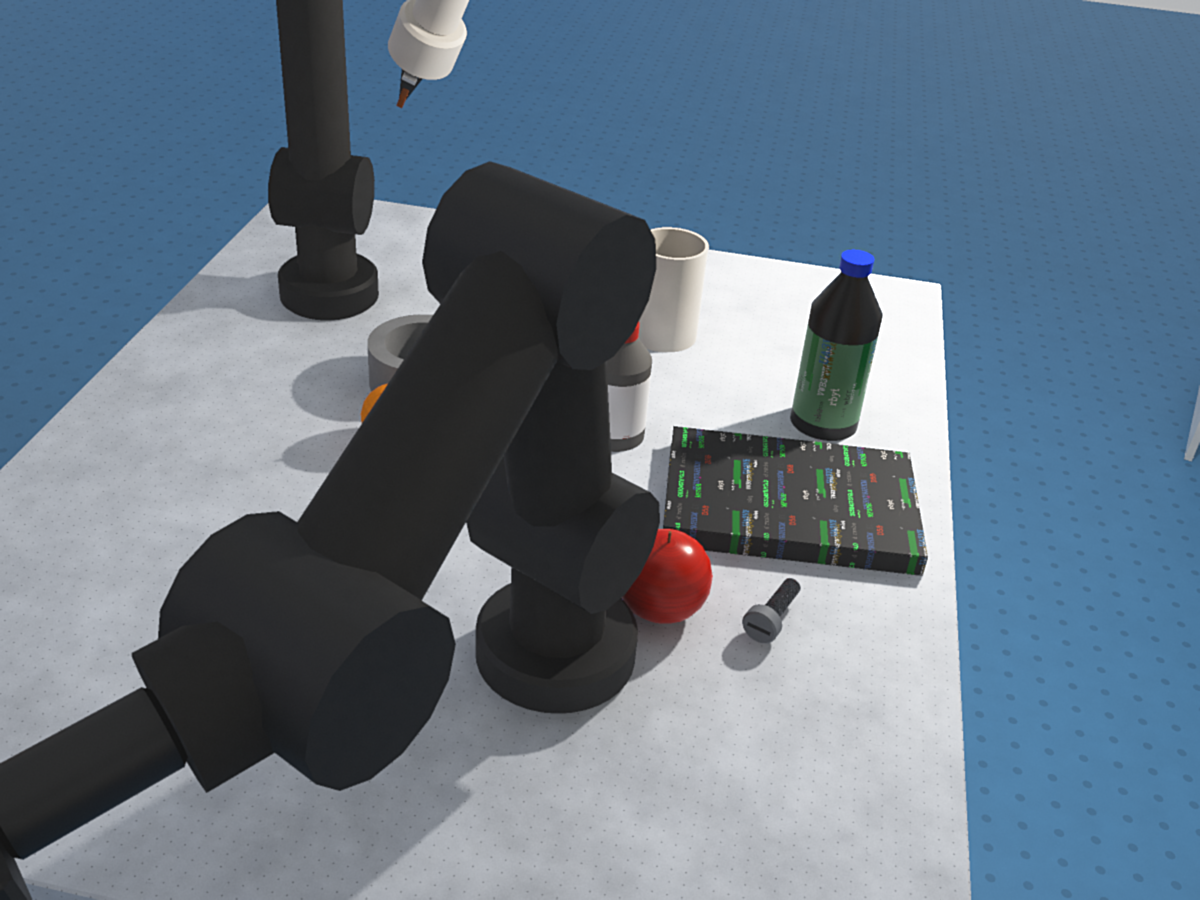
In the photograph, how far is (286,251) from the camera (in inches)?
58.36

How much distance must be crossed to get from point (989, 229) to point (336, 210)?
2.37m

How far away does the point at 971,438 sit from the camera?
246.3cm

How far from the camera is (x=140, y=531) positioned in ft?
3.48

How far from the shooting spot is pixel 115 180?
3.15m

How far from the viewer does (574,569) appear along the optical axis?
83.8cm

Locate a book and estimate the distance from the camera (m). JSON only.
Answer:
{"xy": [796, 500], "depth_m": 1.121}

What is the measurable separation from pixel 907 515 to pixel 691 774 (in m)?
0.35

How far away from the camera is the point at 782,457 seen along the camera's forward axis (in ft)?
3.85

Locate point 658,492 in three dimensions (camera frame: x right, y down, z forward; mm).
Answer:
(54, 39, 1152)

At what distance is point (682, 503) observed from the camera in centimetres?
110.6

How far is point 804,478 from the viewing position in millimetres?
1148

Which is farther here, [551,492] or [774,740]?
[774,740]

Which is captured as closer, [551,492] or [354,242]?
[551,492]

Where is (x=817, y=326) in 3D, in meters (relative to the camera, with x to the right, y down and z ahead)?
(0.204, -0.116, 1.181)

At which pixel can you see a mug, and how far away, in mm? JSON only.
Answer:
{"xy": [675, 291], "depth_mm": 1310}

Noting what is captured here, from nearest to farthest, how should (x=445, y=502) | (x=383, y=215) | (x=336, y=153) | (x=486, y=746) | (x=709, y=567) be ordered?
(x=445, y=502)
(x=486, y=746)
(x=709, y=567)
(x=336, y=153)
(x=383, y=215)

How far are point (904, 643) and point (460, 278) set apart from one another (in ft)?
1.68

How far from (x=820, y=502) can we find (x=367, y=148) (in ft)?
8.48
